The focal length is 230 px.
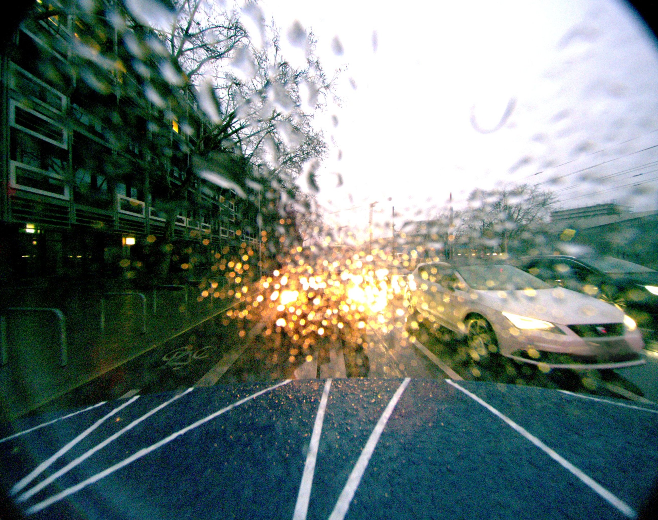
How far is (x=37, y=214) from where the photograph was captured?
10.2 metres

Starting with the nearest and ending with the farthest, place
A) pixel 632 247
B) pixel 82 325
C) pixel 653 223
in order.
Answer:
pixel 82 325 < pixel 653 223 < pixel 632 247

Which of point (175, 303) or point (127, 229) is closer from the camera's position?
point (175, 303)

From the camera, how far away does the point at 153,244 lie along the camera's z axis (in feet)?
77.9

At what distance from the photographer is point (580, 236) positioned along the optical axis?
37.9m

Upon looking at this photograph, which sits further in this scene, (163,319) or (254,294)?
(254,294)

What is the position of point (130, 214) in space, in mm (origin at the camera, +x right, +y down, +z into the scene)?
(-13150, -3145, 15236)

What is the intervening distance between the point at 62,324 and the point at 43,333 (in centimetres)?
75

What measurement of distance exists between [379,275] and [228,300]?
21.3 feet

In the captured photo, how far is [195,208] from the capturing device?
25.2 meters

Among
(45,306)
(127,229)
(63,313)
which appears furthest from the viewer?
(127,229)

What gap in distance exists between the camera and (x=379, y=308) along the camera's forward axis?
1049 cm

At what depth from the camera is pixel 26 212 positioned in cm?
979

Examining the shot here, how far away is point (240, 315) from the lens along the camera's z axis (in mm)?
7116

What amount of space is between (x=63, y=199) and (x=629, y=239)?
2269 inches

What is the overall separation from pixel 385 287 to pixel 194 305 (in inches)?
301

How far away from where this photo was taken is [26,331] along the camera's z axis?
210 inches

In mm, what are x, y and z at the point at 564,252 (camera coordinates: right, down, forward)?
(41132, -1761, 40549)

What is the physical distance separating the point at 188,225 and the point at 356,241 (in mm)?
51495

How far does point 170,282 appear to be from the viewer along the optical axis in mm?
11670

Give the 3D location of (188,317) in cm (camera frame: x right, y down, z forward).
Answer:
(-417, 162, 678)

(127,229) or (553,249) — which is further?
(553,249)

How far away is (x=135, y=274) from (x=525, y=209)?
78.5 meters
